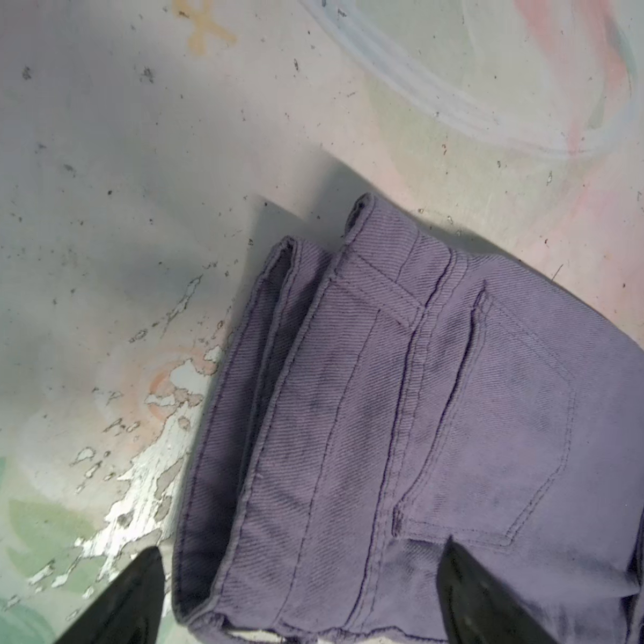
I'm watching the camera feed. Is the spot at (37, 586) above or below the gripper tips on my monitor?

Below.

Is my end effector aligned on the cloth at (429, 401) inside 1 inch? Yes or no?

No.

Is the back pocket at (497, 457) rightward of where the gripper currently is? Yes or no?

Yes.

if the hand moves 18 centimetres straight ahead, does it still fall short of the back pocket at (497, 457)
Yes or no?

No.

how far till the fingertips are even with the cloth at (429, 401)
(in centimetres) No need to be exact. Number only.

8

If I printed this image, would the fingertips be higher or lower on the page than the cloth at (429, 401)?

Lower.

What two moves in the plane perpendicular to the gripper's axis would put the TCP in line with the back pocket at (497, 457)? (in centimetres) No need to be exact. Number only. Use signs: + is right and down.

[11, 6]

